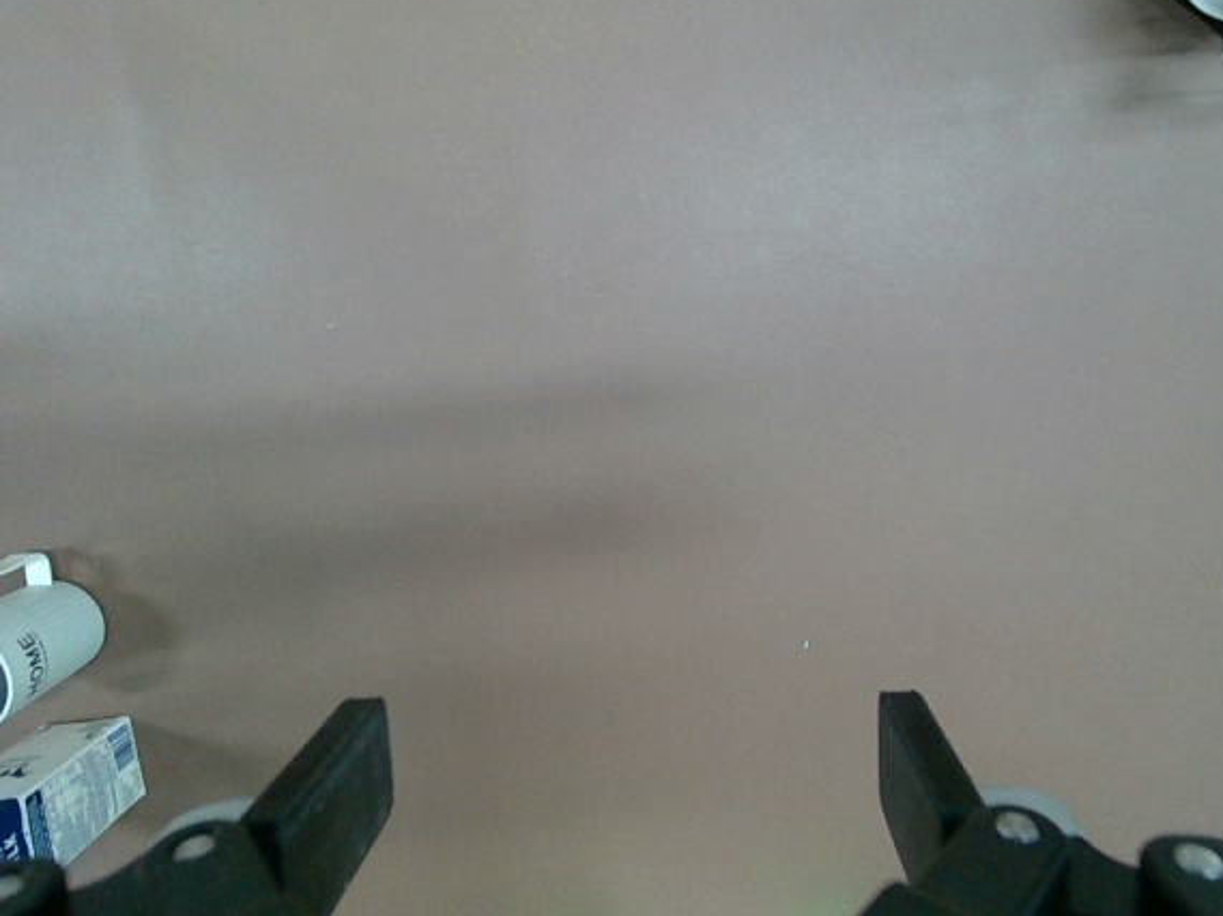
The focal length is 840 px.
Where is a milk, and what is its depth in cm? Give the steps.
Position in the image: (67, 790)
Endpoints: (73, 723), (73, 861)
Span in the image = 861 - 723 = 138 px
Real span: about 10.5 cm
Depth = focal length * real span / span in the image = 840 * 10.5 / 138 = 63.9 cm
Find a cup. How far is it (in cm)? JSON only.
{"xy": [44, 641], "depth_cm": 59.7}
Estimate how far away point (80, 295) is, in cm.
61.9
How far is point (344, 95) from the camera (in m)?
0.594
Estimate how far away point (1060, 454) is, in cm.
62.5
